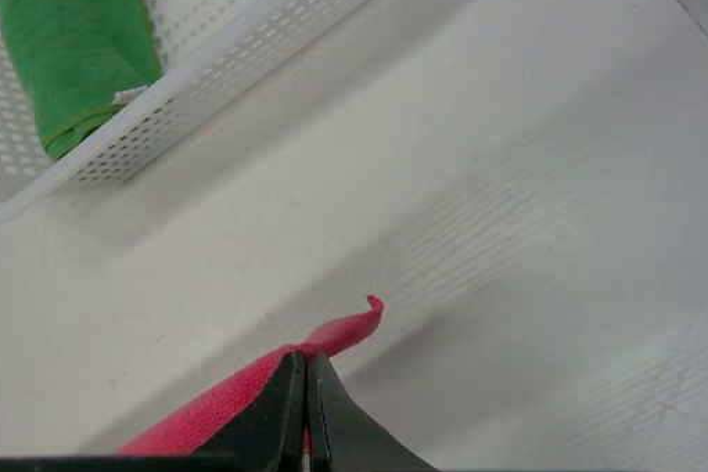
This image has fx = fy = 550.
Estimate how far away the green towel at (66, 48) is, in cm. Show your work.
Real span: about 10.2 cm
Endpoints: (15, 67), (146, 19)
Span in the image = sqrt((146 - 15)^2 + (67 - 19)^2) = 140 px
Depth = focal length * real span / span in the image = 550 * 10.2 / 140 = 40.1 cm
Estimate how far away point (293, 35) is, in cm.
34.9
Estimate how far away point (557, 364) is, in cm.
31.7
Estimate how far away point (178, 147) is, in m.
0.423
